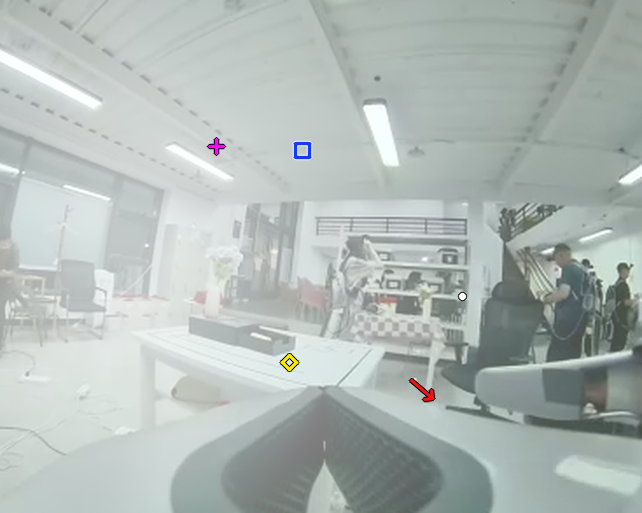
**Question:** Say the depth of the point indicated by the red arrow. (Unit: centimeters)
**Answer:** It's about 225 centimetres away.

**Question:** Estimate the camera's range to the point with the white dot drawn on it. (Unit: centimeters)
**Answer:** I'd estimate 346 centimetres.

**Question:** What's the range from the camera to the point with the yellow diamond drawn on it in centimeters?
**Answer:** 76 centimetres.

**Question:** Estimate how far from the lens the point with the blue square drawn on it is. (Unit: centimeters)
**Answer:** Looks like 367 centimetres.

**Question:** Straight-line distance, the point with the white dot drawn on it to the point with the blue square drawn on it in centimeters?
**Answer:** Around 314 centimetres.

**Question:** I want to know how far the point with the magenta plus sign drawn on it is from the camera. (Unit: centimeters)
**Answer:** Somewhere near 334 centimetres.

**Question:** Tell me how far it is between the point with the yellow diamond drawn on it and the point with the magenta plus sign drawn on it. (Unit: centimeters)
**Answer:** I get 344 centimetres.

